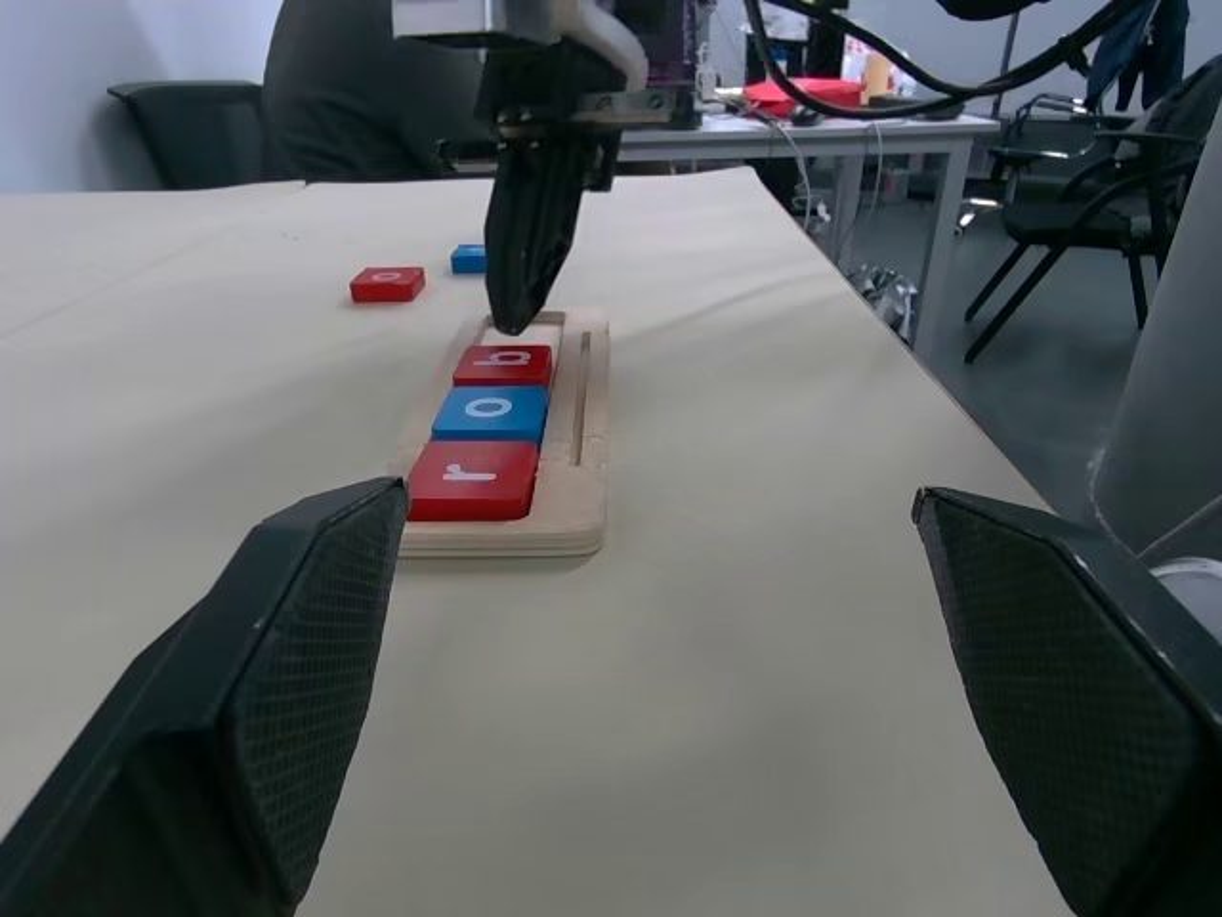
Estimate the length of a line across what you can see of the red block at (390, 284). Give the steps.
Physical span: about 3.5 cm
Edge pixels: (350, 284), (424, 284)
Span in the image = 424 - 350 = 74 px
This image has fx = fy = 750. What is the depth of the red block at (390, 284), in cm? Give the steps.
Depth = focal length * physical span / span in the image = 750 * 3.5 / 74 = 35.5 cm
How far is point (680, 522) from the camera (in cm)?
19.8
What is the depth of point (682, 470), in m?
0.220
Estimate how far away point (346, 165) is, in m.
0.897
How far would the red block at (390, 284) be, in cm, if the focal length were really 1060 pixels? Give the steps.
Depth = focal length * physical span / span in the image = 1060 * 3.5 / 74 = 50.1 cm
